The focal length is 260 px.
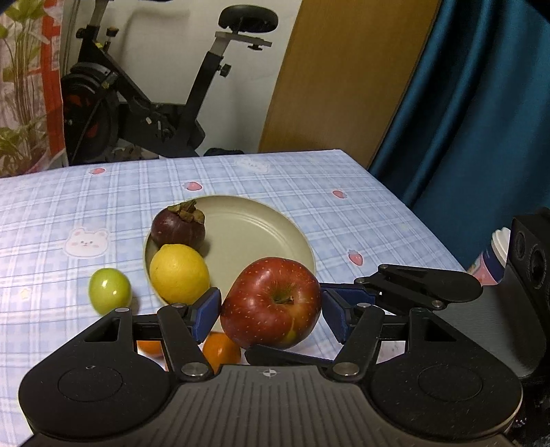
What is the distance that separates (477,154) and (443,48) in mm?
292

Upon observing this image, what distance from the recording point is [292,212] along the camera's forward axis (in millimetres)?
397

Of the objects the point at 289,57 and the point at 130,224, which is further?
the point at 289,57

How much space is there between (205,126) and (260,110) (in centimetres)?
29.6

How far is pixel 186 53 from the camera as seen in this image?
3.107ft

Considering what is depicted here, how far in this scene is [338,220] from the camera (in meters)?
0.412

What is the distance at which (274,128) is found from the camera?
0.627 meters

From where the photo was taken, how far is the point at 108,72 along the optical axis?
28.97 inches

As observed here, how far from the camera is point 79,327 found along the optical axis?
7.36 inches

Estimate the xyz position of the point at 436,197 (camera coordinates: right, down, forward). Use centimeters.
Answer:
(39.9, -8.2, 52.6)

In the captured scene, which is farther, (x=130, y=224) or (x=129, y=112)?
(x=129, y=112)

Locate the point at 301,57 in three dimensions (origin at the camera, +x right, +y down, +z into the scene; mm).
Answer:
(71, -402, 493)

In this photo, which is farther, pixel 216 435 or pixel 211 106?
pixel 211 106

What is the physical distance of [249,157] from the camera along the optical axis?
0.489 m

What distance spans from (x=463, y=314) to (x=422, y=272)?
2.11 inches

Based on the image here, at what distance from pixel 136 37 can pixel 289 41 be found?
946mm

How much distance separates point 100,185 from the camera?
0.332m

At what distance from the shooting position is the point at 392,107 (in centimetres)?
56.0

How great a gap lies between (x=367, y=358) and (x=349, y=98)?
2.085 ft

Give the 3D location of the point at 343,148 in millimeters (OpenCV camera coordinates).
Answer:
(196, -226, 654)

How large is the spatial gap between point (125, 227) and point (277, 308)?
0.250m

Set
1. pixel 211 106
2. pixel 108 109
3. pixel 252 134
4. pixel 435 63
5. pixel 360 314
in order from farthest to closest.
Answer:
pixel 252 134 > pixel 211 106 > pixel 108 109 > pixel 435 63 > pixel 360 314

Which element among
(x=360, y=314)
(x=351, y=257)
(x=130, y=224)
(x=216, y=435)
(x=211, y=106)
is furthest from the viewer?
(x=211, y=106)
